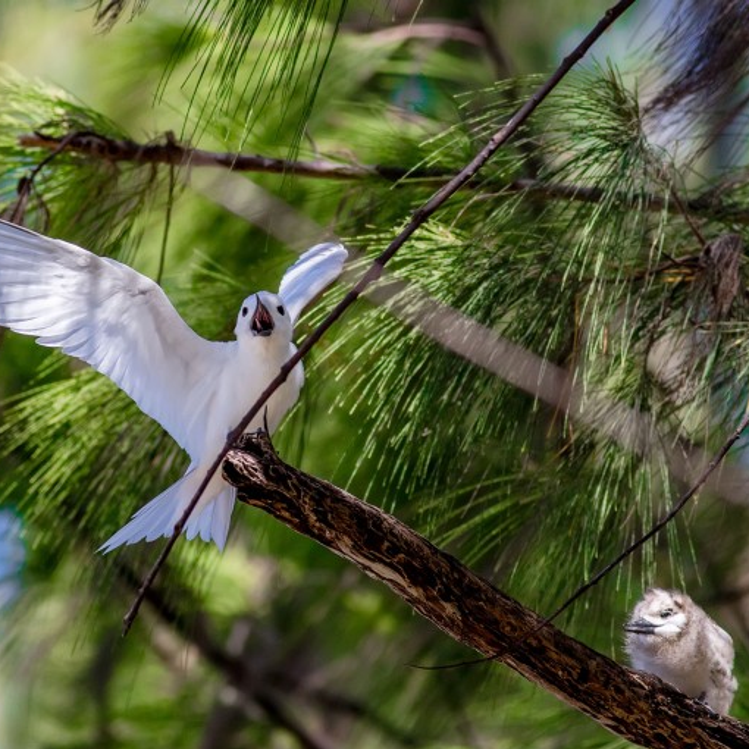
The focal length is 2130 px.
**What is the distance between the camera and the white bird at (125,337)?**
1.38 m

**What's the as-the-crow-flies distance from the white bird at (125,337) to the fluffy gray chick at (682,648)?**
0.43 m

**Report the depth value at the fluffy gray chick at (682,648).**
1.45 m

